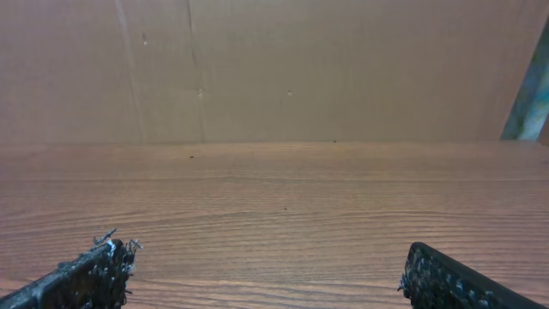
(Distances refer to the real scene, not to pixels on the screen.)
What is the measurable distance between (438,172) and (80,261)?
549 mm

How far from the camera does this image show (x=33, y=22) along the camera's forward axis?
0.555 m

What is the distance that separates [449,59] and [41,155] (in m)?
0.888

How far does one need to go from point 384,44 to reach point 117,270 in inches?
23.30

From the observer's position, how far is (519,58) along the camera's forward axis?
54.8 cm

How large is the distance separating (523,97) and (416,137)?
224 mm

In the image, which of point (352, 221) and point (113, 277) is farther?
point (352, 221)

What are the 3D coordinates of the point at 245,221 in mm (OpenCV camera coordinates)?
(-37, 96, 393)

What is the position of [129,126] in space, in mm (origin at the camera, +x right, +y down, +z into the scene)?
(-332, -62, 642)

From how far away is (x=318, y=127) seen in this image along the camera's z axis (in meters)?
0.625

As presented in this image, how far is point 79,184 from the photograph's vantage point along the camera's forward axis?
19.49 inches

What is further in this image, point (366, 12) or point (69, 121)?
point (69, 121)

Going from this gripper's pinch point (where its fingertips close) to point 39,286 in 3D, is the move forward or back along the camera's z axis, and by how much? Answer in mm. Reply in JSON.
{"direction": "back", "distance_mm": 34}

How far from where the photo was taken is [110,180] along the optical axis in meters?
0.504

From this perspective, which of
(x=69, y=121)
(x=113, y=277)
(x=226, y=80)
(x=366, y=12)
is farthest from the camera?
(x=69, y=121)

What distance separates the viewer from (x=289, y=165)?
0.537 meters

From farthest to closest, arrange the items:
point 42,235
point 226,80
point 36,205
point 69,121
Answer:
1. point 69,121
2. point 226,80
3. point 36,205
4. point 42,235

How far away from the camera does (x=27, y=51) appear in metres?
0.581

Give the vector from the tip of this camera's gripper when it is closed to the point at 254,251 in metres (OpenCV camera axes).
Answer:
(-0.022, 0.086, 0.247)

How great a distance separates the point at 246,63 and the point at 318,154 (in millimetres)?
238

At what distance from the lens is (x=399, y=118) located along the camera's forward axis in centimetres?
61.0

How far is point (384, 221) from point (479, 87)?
0.410 m

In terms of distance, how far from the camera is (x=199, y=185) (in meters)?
0.480

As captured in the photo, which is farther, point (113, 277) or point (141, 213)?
point (141, 213)

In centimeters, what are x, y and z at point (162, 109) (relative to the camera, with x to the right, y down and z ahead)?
(-24.6, -9.9, 62.2)

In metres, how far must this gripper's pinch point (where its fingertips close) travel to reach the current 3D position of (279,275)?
0.236

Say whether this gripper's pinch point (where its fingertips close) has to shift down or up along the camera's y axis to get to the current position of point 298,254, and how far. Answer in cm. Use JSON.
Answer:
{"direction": "down", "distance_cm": 8.7}
